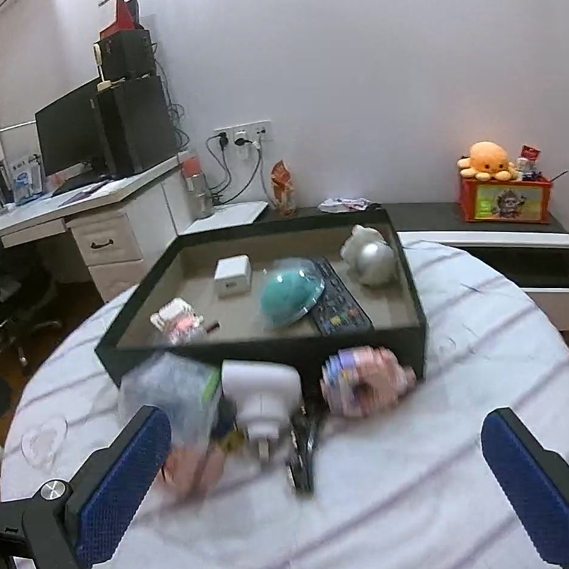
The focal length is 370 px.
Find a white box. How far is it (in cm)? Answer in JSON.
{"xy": [231, 280], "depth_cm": 41.9}
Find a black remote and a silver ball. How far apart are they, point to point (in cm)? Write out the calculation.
Black remote: at (335, 313), depth ≈ 34.7 cm
Silver ball: at (376, 258), depth ≈ 37.9 cm
Difference in the image plane ≈ 7.0 cm
Depth difference = 37.9 − 34.7 = 3.2 cm
Total distance = √(difference in the image plane² + depth difference²) = √(7.0² + 3.2²) = 7.7 cm
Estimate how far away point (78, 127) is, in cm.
127.9
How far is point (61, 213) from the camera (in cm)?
110.8
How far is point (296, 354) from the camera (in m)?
0.269
